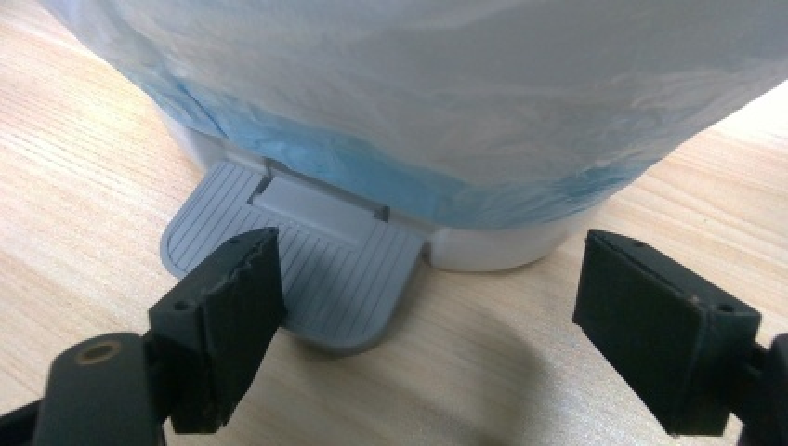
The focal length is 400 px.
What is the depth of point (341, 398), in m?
0.104
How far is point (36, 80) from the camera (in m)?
0.164
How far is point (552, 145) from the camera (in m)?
0.063
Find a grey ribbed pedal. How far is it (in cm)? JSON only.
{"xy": [348, 255], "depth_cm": 9.7}
